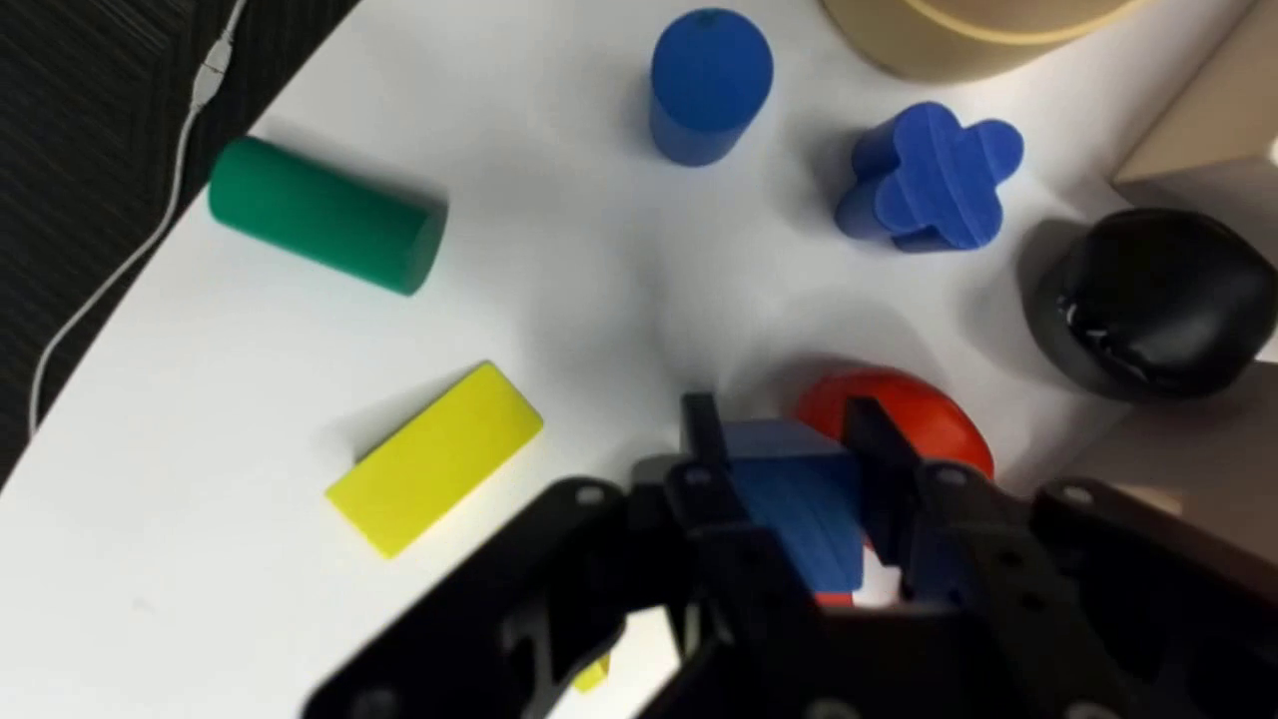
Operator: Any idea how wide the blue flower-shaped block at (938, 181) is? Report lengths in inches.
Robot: A gripper closing on the blue flower-shaped block at (938, 181) needs an opening of about 1.8 in.
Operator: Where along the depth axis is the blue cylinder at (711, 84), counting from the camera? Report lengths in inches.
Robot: Relative to the camera, the blue cylinder at (711, 84) sits at a depth of 6.8 in.
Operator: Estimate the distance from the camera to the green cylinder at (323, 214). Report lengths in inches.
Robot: Looking through the camera, the green cylinder at (323, 214) is about 8.6 in away.
